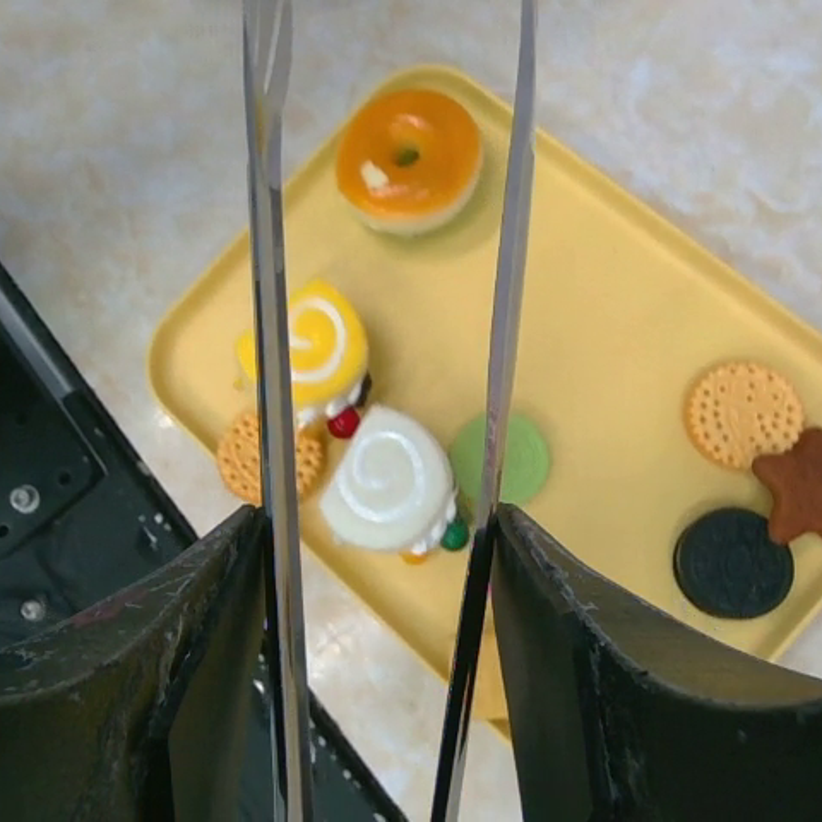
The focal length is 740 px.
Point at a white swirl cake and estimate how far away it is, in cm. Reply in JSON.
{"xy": [389, 480], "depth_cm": 31.0}
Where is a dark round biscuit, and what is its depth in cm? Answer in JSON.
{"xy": [735, 562], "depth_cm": 30.5}
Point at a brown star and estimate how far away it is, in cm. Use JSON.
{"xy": [817, 488], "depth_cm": 30.1}
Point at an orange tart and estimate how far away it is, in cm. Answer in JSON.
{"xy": [410, 158], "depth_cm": 34.0}
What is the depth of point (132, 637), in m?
0.08
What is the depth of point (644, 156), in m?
0.36
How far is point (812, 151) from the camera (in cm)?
34.5
